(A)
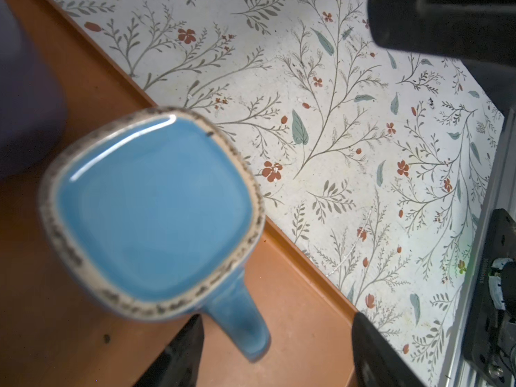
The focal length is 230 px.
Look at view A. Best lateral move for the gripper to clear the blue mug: right.
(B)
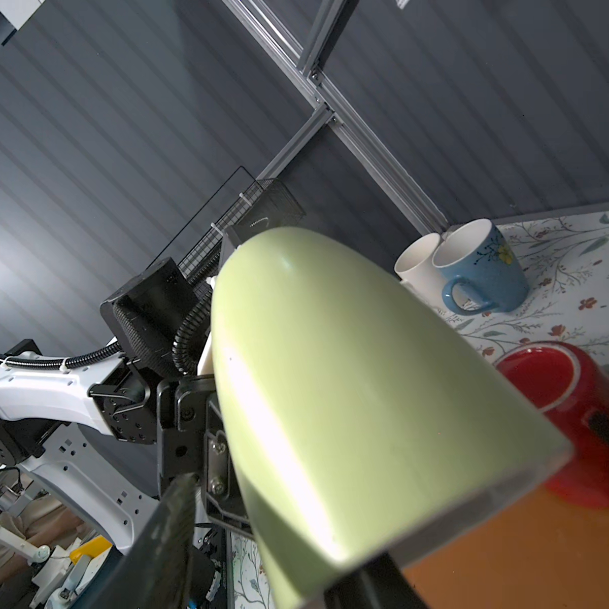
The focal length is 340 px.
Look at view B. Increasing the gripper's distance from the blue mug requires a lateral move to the left.
